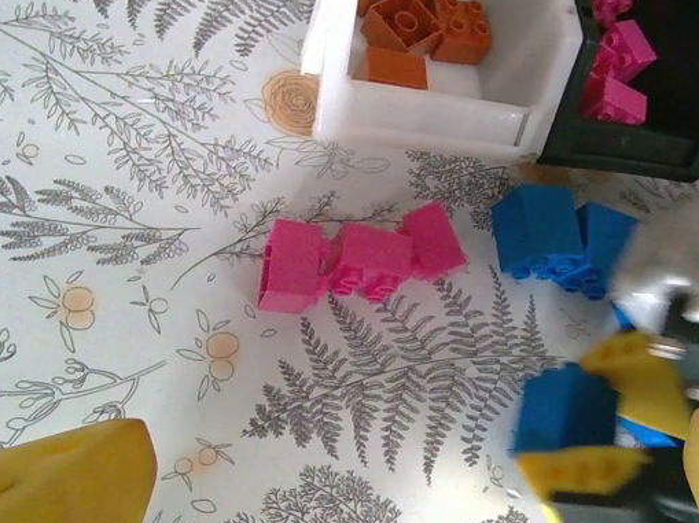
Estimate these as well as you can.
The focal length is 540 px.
Moving the white container at (493, 107) the least distance sideways to touch a side border, which border, right or left, would it touch?
a: left
b: right
b: right
Would a block dropped immediately to the image-left of the pink lego at (438, 257) crowd the space between the pink lego at (438, 257) and the blue lego at (570, 405)?
a: no
b: yes
a: no
If I tell a helper to swap the pink lego at (438, 257) with the blue lego at (570, 405), in which direction would they carry the blue lego at (570, 405) across the image, right or left?
a: left
b: right
a: left
If the black container at (698, 80) were pushed directly toward the centre of the photo, which way would it move in the image, right or left?
a: left
b: right
a: left
Would the white container at (493, 107) mostly fit inside a crop of the image's left half?
a: no
b: yes
a: no
